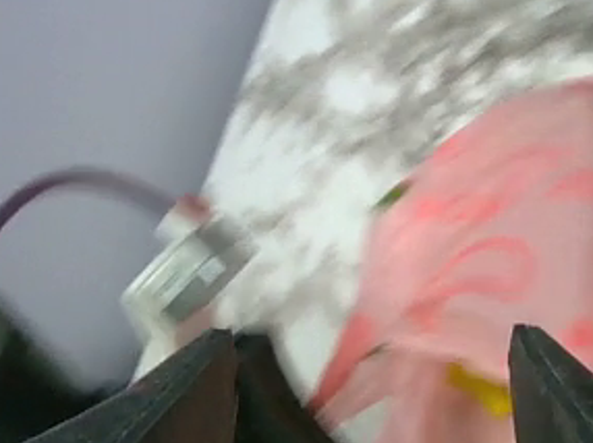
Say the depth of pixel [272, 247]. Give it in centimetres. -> Maybe 69.9 cm.
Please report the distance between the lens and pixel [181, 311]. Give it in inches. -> 14.5 in, roughly.
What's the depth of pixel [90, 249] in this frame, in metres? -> It's 0.856 m away.
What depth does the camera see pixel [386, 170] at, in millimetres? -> About 600 mm from the camera.
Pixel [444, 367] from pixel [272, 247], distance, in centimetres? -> Just about 32.7 cm.
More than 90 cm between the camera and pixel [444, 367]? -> No
